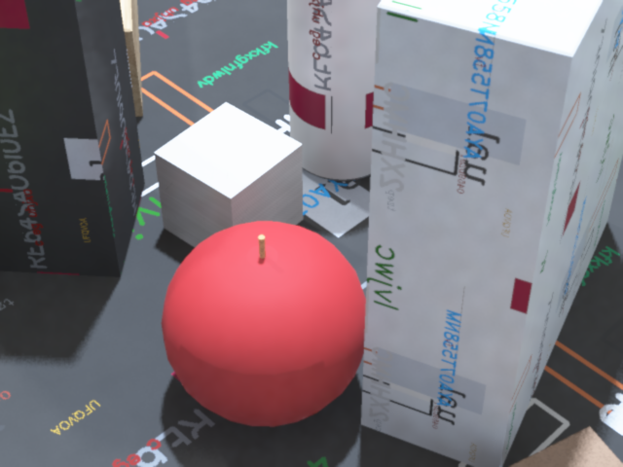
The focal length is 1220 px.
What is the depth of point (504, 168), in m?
0.386
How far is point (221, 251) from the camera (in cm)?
47.9
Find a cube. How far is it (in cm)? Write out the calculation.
Position in the image: (228, 176)
Edge pixels: (158, 186), (301, 154)
Apparent size = √((301 − 158)² + (186 − 154)²) = 147 px
Actual size ≈ 6.9 cm
Distance = focal length × actual size / apparent size = 1220 × 6.9 / 147 = 57.3 cm
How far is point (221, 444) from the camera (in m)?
0.505
